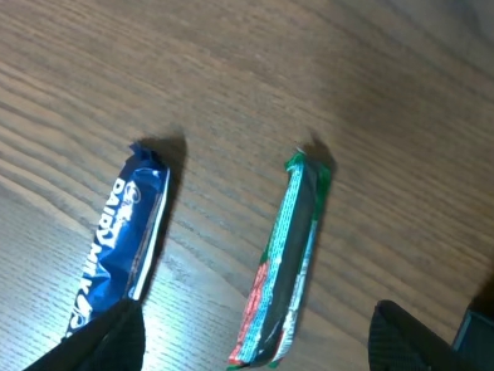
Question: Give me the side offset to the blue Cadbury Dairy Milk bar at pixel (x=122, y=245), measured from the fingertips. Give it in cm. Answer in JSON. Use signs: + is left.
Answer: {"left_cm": 7.8}

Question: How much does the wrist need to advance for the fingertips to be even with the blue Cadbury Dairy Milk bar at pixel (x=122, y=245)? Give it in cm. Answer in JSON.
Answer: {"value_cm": 13.1}

